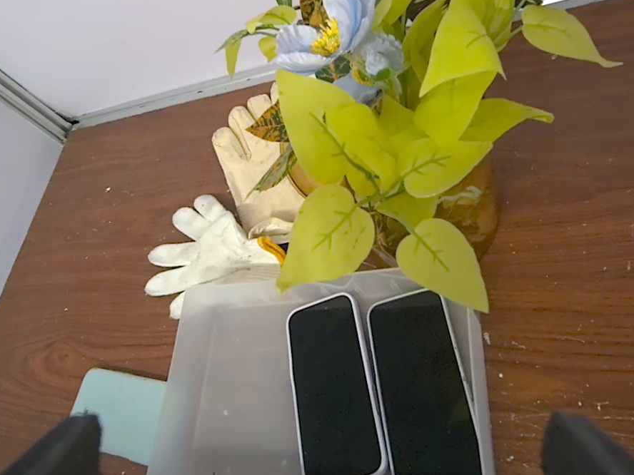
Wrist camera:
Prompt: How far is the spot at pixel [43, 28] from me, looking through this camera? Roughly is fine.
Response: about 65 centimeters

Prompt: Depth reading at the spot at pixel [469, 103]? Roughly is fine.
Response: about 25 centimeters

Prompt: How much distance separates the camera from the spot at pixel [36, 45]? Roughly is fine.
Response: about 68 centimeters

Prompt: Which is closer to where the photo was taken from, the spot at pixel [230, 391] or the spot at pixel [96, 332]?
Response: the spot at pixel [230, 391]

